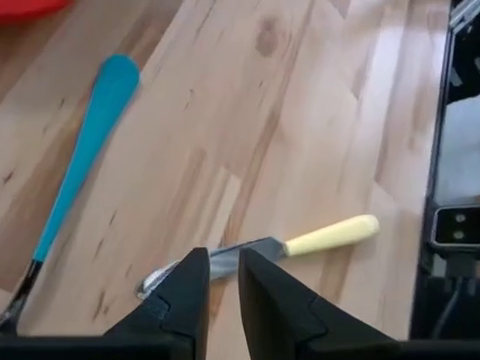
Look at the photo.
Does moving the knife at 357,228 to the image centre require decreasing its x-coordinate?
Yes
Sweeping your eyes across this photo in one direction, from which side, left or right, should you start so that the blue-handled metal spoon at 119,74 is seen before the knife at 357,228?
Left
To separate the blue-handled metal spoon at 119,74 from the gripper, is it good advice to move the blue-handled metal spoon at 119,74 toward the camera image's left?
Yes
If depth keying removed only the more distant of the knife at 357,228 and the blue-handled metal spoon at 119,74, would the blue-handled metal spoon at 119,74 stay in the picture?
Yes
